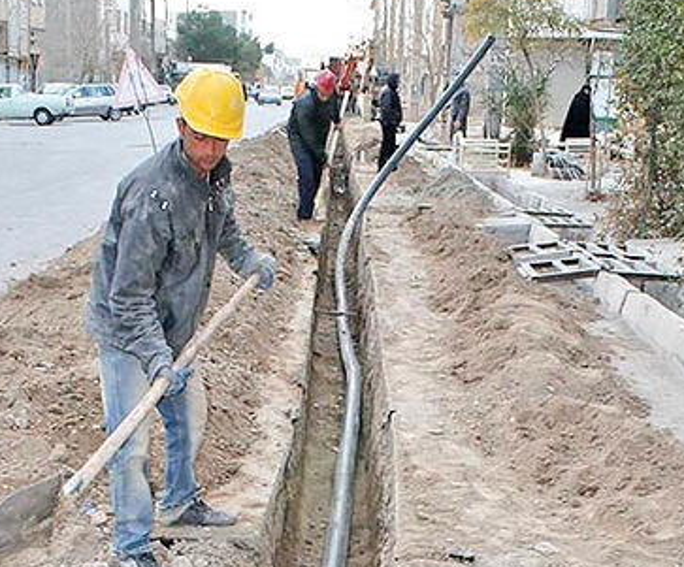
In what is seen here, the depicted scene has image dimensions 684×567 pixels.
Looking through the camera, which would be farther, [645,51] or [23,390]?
[645,51]

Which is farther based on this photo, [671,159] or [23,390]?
[671,159]

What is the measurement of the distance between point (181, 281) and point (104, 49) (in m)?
68.7

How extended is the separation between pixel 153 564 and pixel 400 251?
836cm

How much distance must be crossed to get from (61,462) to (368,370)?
4.18 m

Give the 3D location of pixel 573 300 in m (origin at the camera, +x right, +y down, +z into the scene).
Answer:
(1.93, 0.14, 9.30)

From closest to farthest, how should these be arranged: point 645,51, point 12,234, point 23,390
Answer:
point 23,390 < point 645,51 < point 12,234

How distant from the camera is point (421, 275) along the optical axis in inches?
423

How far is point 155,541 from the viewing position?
171 inches

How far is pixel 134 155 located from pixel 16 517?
21.4m

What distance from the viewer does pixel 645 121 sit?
11.3 metres

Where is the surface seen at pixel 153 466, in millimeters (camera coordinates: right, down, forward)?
(-862, 836, 5060)

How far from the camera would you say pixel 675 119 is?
952 cm

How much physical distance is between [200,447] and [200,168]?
160cm

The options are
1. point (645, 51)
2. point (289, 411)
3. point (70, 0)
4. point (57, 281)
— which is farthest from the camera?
point (70, 0)

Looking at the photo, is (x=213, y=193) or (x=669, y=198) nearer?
(x=213, y=193)

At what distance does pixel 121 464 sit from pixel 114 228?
0.84m

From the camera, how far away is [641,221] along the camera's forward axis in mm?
11603

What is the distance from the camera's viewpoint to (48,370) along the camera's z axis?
19.2 feet

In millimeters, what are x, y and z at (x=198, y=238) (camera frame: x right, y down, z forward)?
(-516, -163, 3987)

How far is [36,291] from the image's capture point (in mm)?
8517

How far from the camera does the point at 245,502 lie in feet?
16.4

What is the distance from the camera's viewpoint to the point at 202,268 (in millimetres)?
4079
